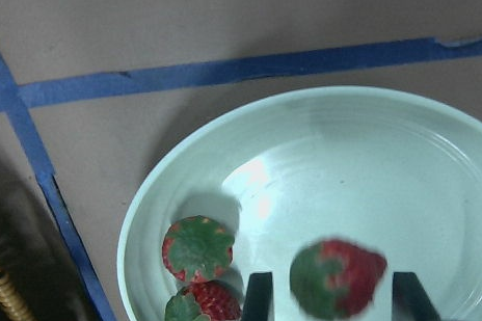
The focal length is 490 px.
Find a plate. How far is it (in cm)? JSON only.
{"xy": [392, 171], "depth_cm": 21.1}
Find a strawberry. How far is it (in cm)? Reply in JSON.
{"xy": [337, 274], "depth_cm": 15.6}
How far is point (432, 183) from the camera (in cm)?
21.4
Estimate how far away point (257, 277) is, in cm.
14.9
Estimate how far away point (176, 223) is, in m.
0.212
